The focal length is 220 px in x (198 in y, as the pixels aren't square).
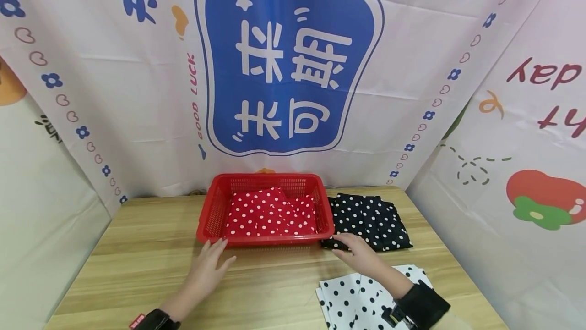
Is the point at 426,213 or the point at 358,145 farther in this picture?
the point at 426,213

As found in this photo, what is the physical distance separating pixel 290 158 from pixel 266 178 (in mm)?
114

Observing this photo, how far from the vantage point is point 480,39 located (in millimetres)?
557

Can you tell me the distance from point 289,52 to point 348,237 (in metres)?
0.493

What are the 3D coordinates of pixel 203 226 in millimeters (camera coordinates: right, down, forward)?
(-241, 171, 553)

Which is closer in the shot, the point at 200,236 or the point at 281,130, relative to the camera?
the point at 200,236

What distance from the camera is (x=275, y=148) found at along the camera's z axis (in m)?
0.673

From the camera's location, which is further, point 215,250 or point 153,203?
point 153,203

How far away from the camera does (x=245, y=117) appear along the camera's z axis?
57.7 cm

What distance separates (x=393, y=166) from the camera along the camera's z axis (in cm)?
84.8

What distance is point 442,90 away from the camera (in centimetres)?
64.7

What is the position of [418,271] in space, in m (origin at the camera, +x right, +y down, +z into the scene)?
(0.312, 0.311, 0.582)

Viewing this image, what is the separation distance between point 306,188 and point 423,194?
460mm

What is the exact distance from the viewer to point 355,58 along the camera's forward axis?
0.528m

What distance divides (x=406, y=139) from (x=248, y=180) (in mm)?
562

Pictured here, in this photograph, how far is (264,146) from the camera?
654 millimetres

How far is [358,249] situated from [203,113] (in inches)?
19.81

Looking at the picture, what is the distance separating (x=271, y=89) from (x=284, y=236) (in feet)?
1.425

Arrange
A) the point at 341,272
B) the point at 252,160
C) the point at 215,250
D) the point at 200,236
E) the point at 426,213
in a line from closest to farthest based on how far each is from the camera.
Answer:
the point at 215,250 < the point at 200,236 < the point at 341,272 < the point at 252,160 < the point at 426,213

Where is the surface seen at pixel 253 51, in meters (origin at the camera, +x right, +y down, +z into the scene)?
(-0.096, -0.262, 0.458)

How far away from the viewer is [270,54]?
471 mm

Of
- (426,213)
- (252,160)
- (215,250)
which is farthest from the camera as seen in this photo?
(426,213)

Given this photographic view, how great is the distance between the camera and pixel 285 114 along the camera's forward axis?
0.610m
